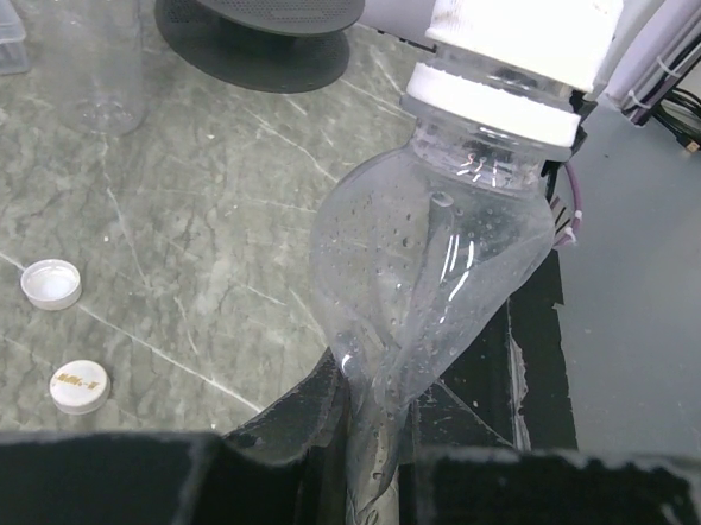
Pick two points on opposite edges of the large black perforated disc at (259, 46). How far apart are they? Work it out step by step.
Actual size: about 18.6 cm
Endpoints: (170, 46), (347, 46)
Size in pixels = 347 - 170 = 177 px
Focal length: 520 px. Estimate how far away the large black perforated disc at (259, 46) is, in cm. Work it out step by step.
Distance = focal length * actual size / size in pixels = 520 * 18.6 / 177 = 54.6 cm
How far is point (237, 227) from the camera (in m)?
0.404
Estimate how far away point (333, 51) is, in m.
0.559
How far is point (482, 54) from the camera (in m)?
0.077
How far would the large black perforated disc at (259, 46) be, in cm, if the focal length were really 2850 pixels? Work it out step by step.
Distance = focal length * actual size / size in pixels = 2850 * 18.6 / 177 = 299.5 cm
